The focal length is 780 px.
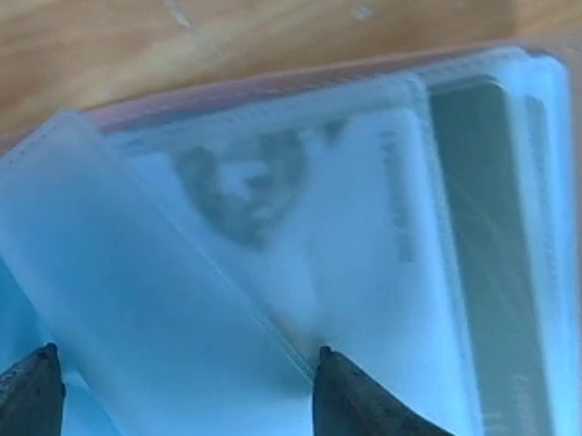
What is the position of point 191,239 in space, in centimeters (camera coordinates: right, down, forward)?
(-1.8, 0.4, 13.4)

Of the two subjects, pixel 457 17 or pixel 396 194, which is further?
pixel 457 17

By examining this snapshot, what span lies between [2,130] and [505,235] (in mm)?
94

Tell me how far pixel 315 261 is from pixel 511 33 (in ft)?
0.225

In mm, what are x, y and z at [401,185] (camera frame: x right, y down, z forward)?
(19, -5, 141)

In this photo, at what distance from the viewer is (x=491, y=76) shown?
0.463ft

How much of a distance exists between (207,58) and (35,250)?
1.92 inches

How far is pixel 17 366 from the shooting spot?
0.124 meters

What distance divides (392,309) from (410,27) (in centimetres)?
5.7

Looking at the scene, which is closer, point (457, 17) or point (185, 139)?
point (185, 139)

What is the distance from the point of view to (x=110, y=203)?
5.05 inches

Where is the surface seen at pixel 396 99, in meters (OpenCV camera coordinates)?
(0.017, -0.020, 0.137)

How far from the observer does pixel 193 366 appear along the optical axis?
13.9cm

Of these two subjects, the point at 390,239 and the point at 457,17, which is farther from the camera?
the point at 457,17

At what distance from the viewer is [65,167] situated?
125mm

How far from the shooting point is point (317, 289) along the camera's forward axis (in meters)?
0.142

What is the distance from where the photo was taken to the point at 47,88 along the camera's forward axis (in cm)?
13.7

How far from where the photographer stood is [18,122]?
137 mm

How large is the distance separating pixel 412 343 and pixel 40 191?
74 mm

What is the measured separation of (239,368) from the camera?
141 mm

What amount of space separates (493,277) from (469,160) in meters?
0.023
